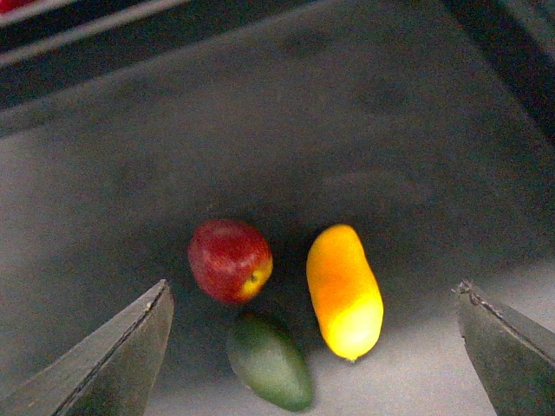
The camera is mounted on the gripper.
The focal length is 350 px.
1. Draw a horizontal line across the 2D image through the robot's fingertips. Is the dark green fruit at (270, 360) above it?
Nope.
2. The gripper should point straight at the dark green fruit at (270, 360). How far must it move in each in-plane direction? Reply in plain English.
Just 1.4 centimeters left and 15.6 centimeters down.
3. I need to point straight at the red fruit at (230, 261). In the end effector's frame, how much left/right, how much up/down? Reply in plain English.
Shift 4.6 centimeters left and 10.3 centimeters down.
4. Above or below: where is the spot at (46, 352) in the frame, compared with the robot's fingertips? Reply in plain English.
The spot at (46, 352) appears below the robot's fingertips in the frame.
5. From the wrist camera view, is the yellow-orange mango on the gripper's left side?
Nope.
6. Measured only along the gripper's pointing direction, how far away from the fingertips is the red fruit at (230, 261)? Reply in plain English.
About 14.4 centimeters along the axis.
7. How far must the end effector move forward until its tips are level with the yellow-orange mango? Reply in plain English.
12.2 centimeters more.
